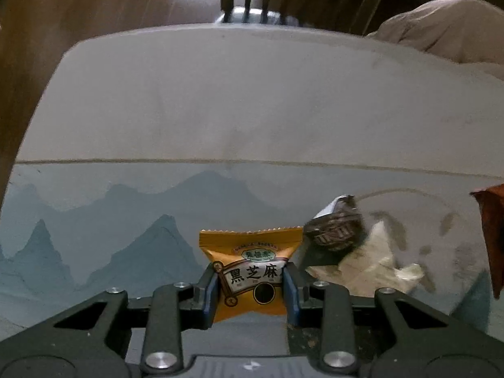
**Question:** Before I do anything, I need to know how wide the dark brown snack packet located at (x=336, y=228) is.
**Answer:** A grasp on the dark brown snack packet located at (x=336, y=228) requires a jaw opening of about 4.3 cm.

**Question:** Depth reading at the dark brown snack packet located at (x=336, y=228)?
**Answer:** Looking through the camera, the dark brown snack packet located at (x=336, y=228) is about 23.7 cm away.

